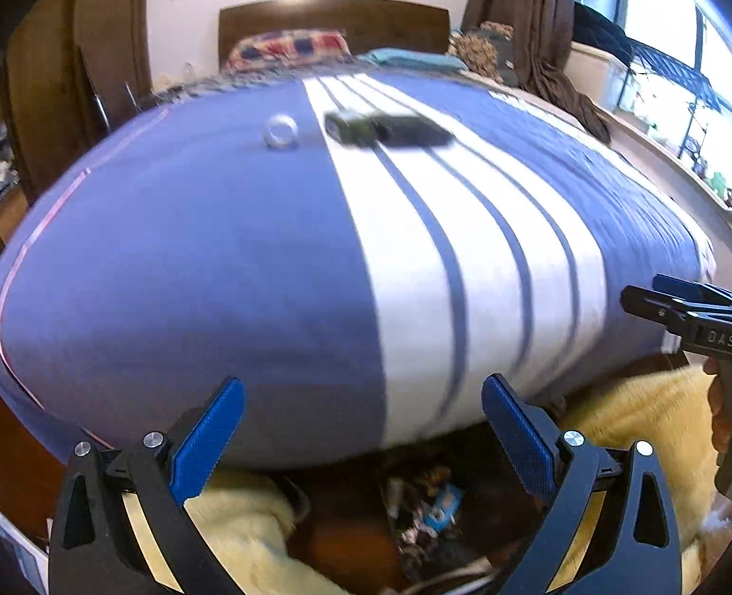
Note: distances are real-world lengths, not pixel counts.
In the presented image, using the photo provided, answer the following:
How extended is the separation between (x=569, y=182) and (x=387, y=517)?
23.39 inches

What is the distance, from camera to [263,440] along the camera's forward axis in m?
0.182

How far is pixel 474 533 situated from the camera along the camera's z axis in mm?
388

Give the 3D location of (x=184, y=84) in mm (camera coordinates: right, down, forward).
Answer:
(-1181, -1386, 1243)

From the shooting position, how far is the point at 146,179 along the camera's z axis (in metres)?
0.232

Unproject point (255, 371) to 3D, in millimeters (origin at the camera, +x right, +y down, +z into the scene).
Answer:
(-60, 40, 148)

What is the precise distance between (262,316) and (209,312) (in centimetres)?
3.1

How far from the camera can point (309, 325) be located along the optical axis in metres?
0.148

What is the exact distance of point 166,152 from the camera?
0.932 ft

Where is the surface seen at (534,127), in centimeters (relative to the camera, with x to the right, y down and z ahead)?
(37.5, -37.7, 48.8)

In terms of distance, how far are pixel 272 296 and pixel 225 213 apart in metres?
0.083

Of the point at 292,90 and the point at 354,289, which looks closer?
the point at 354,289

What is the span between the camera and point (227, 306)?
0.472ft

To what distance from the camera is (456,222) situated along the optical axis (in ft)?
0.590

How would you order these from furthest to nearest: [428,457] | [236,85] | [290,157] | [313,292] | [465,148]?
1. [236,85]
2. [428,457]
3. [465,148]
4. [290,157]
5. [313,292]

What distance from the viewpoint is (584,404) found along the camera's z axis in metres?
0.375

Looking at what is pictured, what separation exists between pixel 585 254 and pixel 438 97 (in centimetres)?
51.3

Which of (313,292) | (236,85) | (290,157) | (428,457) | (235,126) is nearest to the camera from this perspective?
(313,292)

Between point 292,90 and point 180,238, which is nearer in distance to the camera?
point 180,238

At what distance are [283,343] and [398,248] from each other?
8.3cm

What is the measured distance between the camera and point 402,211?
18.5 centimetres

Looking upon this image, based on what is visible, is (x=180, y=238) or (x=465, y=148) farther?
(x=465, y=148)

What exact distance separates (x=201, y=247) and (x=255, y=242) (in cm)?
3.7
